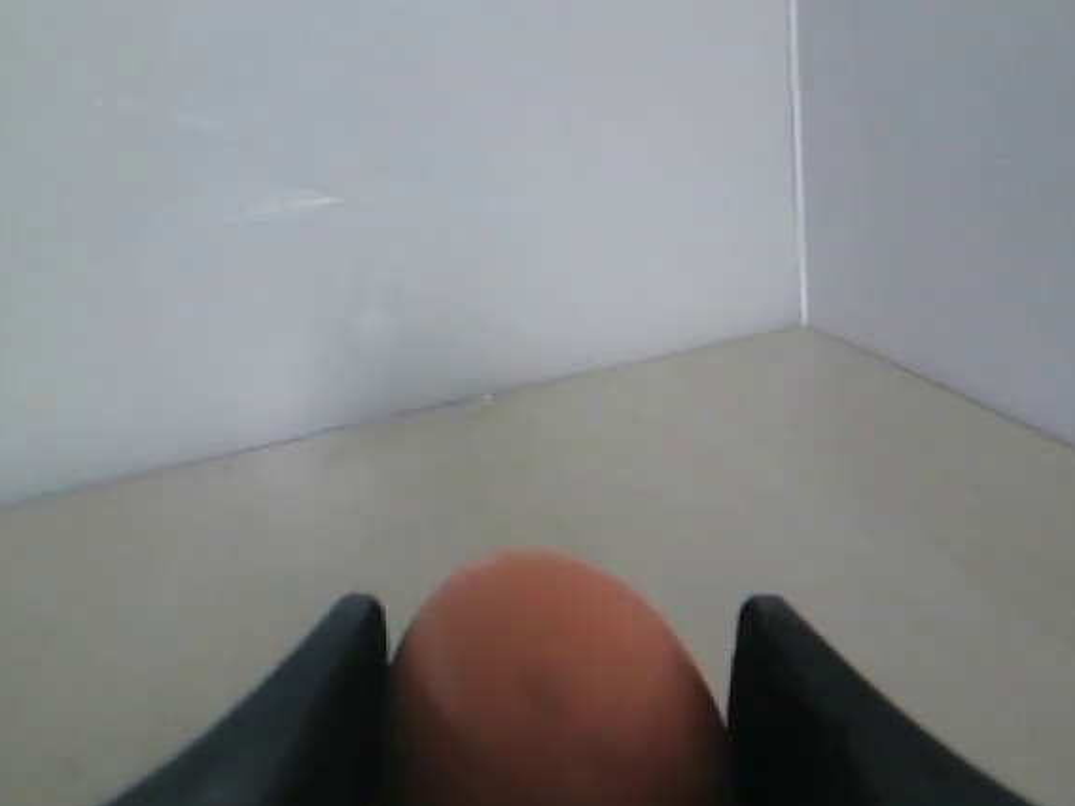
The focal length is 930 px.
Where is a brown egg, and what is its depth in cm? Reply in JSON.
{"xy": [557, 774], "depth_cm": 8.8}
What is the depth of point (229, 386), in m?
0.56
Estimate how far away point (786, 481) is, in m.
0.44
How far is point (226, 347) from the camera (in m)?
0.55
